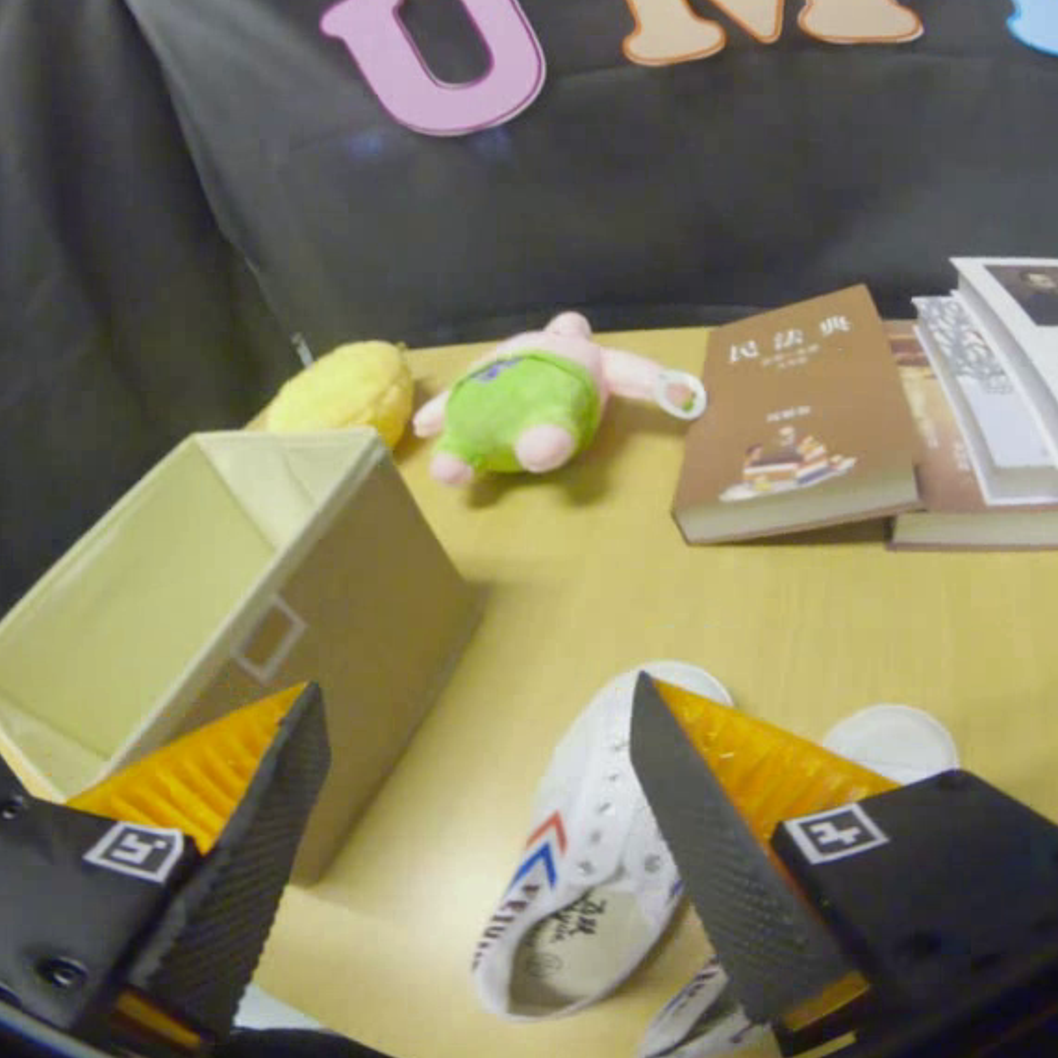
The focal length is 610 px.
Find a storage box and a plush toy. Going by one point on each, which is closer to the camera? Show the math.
Storage box: at (306, 571), depth: about 27.9 cm
Plush toy: at (512, 419), depth: about 45.7 cm
Comparison: 27.9 < 45.7
Answer: storage box
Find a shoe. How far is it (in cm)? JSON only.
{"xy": [890, 738], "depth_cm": 19.7}
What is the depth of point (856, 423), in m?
0.346
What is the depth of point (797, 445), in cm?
36.6
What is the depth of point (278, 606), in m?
0.261
